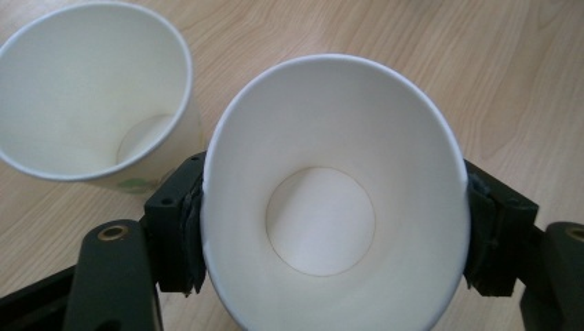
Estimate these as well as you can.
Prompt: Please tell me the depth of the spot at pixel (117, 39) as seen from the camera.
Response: 12.8 cm

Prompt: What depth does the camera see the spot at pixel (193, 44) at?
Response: 20.8 cm

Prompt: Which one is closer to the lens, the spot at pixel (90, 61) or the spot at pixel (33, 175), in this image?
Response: the spot at pixel (33, 175)

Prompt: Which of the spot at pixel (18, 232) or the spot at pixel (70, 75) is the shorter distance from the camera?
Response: the spot at pixel (70, 75)

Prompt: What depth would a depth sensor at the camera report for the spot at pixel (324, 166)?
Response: 14.4 cm

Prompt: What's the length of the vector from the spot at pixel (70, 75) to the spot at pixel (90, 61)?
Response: 1.0 cm

